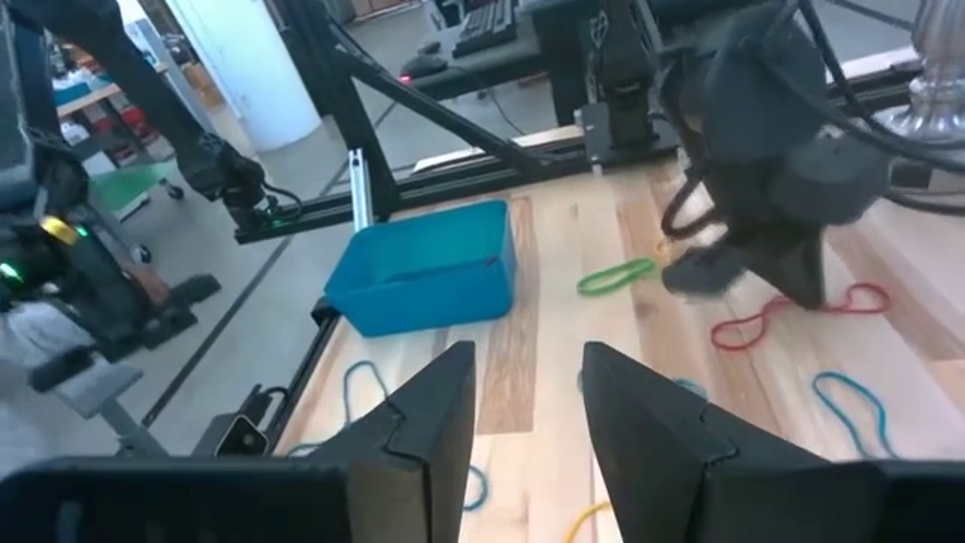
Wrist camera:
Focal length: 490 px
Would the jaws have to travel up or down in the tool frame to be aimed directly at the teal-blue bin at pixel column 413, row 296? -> down
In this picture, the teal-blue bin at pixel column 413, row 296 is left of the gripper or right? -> left
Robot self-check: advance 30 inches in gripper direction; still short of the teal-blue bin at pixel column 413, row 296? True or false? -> false
